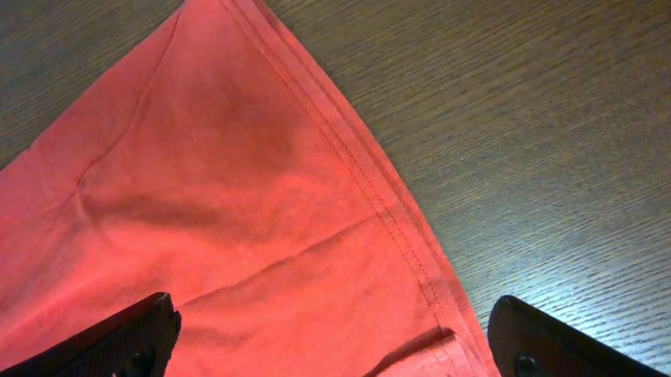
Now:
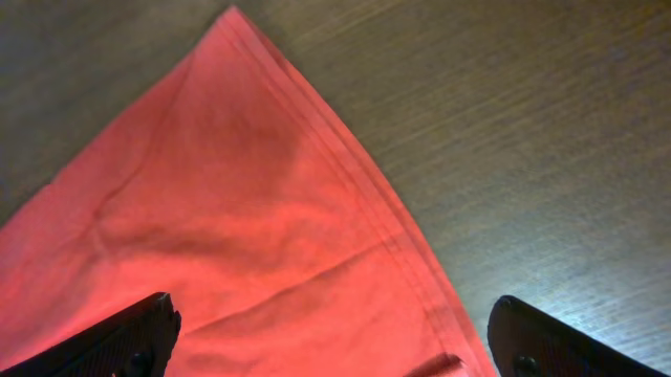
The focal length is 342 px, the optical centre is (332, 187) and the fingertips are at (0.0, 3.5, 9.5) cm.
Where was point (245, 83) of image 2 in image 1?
[236, 45]
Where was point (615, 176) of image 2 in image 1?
[614, 144]
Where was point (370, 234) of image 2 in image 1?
[364, 205]
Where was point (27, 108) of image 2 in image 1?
out of view
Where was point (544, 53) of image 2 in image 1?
[543, 15]
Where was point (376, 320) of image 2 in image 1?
[370, 293]
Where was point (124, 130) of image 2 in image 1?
[106, 93]
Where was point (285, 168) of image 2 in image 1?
[277, 135]
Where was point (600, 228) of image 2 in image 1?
[596, 198]
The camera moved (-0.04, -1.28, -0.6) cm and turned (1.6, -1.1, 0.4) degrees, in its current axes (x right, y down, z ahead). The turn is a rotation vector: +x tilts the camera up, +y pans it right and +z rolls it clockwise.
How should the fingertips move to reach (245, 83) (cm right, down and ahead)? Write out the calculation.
Match in image 1: (236, 45)
Lens distortion: small
Without the rotation = (236, 45) rotated by (-1.6, 1.1, -0.4) degrees = (243, 57)
Parallax in y = 57 − 83 = -26 px
Pixels from centre = 57 − 187 = -130 px
Depth = (focal length × move down − pixels from centre × move ahead) / parallax = (342 × (-1.28) − (-130) × (-0.6)) / (-26) = (-437.76 − 78) / (-26) = -515.76 / (-26) = 19.8 cm
Right of the camera = (x − centre x) × depth / focal length = (245 − 332) × 19.8 / 342 = -5.0 cm
Down from the camera = (y − centre y) × depth / focal length = (83 − 187) × 19.8 / 342 = -6.0 cm
Offset = (right, down, depth) − fingertips = (-5.0, -6.0, 19.8) − (0.0, 3.5, 9.5) = (-5.0, -9.5, 10.3) cm
Would closing now pinch that exact spot? no
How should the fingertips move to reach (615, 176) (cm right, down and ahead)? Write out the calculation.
Match in image 1: (614, 144)
Lens distortion: small
Without the rotation = (614, 144) rotated by (-1.6, 1.1, -0.4) degrees = (624, 151)
Parallax in y = 151 − 176 = -25 px
Pixels from centre = 151 − 187 = -36 px
Depth = (focal length × move down − pixels from centre × move ahead) / parallax = (342 × (-1.28) − (-36) × (-0.6)) / (-25) = (-437.76 − 21.6) / (-25) = -459.36 / (-25) = 18.4 cm
Right of the camera ≈ 15.5 cm
Down from the camera ≈ -0.6 cm
Offset = (right, down, depth) − fingertips = (15.5, -0.6, 18.4) − (0.0, 3.5, 9.5) = (15.5, -4.1, 8.9) cm
Would closing now pinch that exact spot? no
